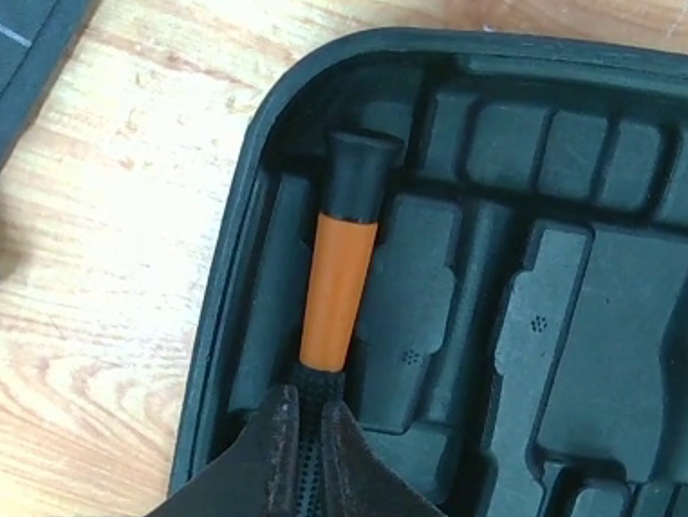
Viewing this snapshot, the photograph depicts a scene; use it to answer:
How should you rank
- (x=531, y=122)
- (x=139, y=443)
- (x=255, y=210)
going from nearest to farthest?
1. (x=255, y=210)
2. (x=531, y=122)
3. (x=139, y=443)

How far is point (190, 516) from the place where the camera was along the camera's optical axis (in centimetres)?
8.0

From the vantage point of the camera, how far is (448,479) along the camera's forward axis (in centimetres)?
16.2

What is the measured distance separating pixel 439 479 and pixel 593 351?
4.5 cm

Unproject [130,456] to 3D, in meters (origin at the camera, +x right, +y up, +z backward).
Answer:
(-0.056, -0.052, -0.179)

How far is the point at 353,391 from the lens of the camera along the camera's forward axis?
151 mm

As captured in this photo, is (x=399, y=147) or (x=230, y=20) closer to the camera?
(x=399, y=147)

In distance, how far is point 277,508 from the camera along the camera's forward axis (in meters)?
0.085

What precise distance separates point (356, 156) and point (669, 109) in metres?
0.065

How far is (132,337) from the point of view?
0.173 metres

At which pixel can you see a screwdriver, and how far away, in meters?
(342, 263), 0.137 meters

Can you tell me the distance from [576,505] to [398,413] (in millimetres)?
46

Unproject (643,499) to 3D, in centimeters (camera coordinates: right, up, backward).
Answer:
(7.2, -5.8, -16.6)

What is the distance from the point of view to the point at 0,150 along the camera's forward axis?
0.157m

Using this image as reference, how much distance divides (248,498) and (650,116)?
0.115 meters

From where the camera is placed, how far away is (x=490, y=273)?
5.89 inches

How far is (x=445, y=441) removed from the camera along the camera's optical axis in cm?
15.9

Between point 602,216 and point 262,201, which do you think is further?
point 602,216
